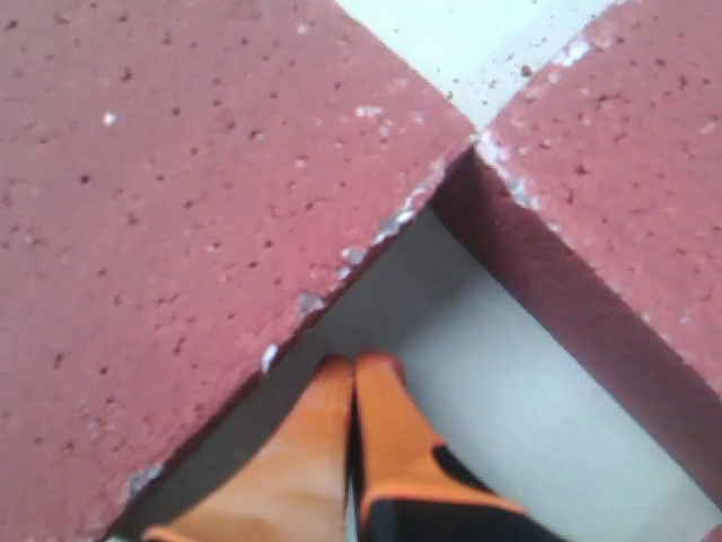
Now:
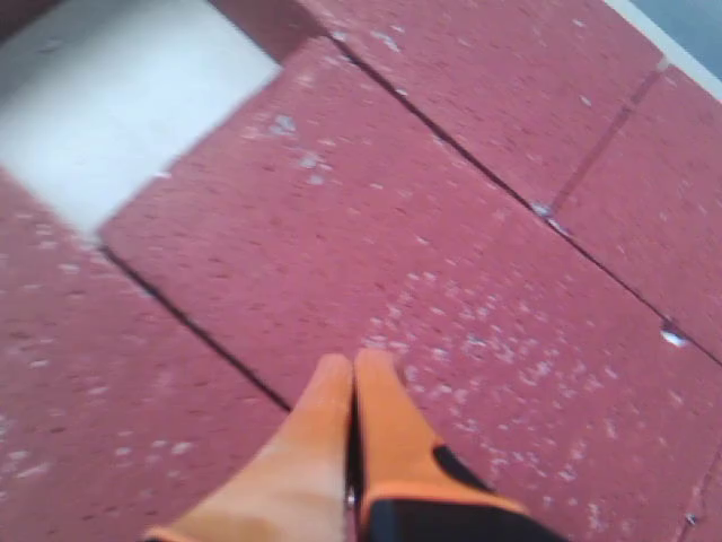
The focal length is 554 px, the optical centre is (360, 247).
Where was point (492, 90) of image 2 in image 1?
out of view
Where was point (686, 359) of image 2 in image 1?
out of view
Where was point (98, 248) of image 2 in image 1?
out of view
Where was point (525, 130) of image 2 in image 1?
out of view
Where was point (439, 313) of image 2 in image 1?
out of view
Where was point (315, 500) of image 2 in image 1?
on the gripper
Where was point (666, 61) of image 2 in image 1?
out of view
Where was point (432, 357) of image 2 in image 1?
out of view
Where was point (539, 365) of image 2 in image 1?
out of view
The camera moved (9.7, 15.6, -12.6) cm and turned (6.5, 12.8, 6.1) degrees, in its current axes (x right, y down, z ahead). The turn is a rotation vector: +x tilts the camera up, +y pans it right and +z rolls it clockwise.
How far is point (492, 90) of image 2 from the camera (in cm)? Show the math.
In image 1: out of view, so can't triangulate
Estimated depth ≈ 24.4 cm
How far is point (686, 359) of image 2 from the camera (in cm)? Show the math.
In image 1: out of view, so can't triangulate
Estimated depth ≈ 22.6 cm
